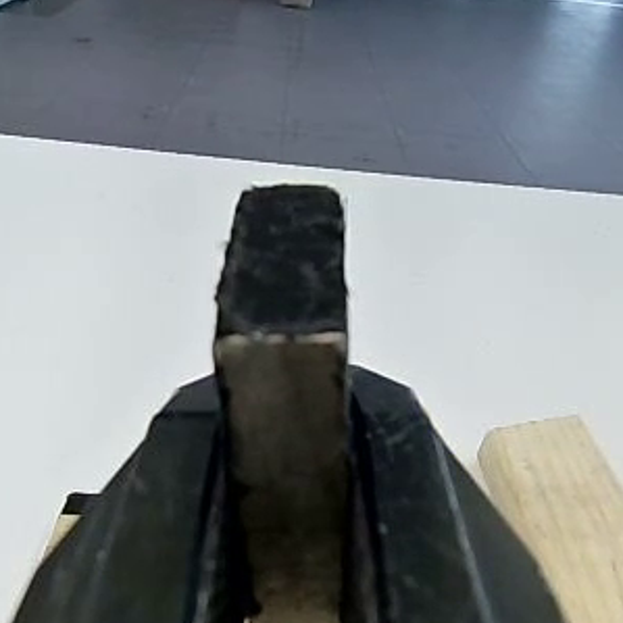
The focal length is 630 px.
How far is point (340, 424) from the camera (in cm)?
6.5
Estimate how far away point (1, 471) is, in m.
0.204
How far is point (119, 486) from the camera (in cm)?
6.7
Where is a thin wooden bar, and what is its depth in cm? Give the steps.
Location: (288, 532)
Opposite edges: (236, 503), (344, 503)
Span in pixels = 344 - 236 = 108 px
Real span ≈ 1.2 cm
Depth = focal length * real span / span in pixels = 630 * 1.2 / 108 = 7.0 cm
